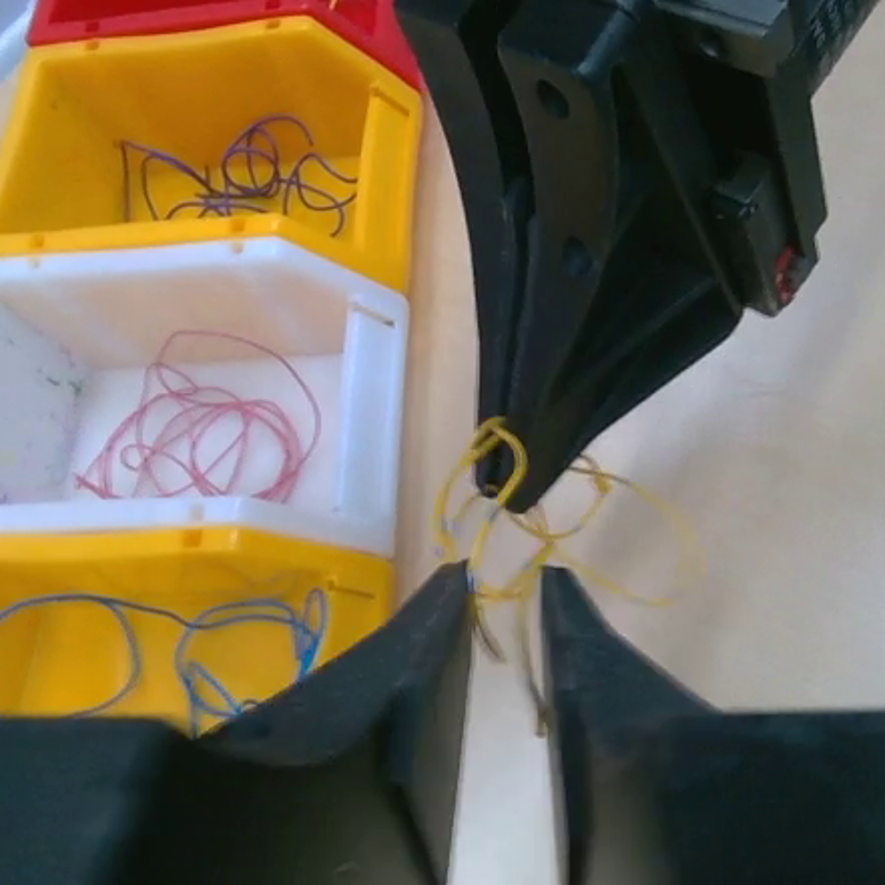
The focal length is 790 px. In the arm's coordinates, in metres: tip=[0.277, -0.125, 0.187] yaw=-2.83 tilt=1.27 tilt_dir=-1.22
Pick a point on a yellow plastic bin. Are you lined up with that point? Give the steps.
Yellow plastic bin: at (179, 95)
Spot straight below the gripper: (588, 697)
Gap right in the picture ≈ -0.184 m
Gap up in the picture ≈ 0.282 m
Picture right, in the arm's axes = (cos(yaw), sin(yaw)) = (cos(-2.83), sin(-2.83)) = (-0.952, -0.307)
Picture up, in the arm's axes = (-sin(yaw), cos(yaw)) = (0.307, -0.952)
Move = gap right × picture right + gap up × picture up = -0.184 × (-0.952, -0.307) + 0.282 × (0.307, -0.952) = (0.262, -0.212) m
Goal = tip + move = (0.277, -0.125) + (0.262, -0.212) = (0.539, -0.337) m
Length of the move = √(0.262² + (-0.212)²) = 0.337 m
Lined up (within 0.02 m)? 0.337 ≥ 0.02, so no
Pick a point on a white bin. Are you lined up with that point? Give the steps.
White bin: at (45, 346)
Spot straight below the gripper: (588, 697)
Gap right in the picture ≈ -0.241 m
Gap up in the picture ≈ 0.158 m
Picture right, in the arm's axes = (cos(yaw), sin(yaw)) = (cos(-2.83), sin(-2.83)) = (-0.952, -0.307)
Picture up, in the arm's axes = (-sin(yaw), cos(yaw)) = (0.307, -0.952)
Move = gap right × picture right + gap up × picture up = -0.241 × (-0.952, -0.307) + 0.158 × (0.307, -0.952) = (0.278, -0.076) m
Goal = tip + move = (0.277, -0.125) + (0.278, -0.076) = (0.555, -0.201) m
Length of the move = √(0.278² + (-0.076)²) = 0.288 m
Lined up (within 0.02 m)? 0.288 ≥ 0.02, so no
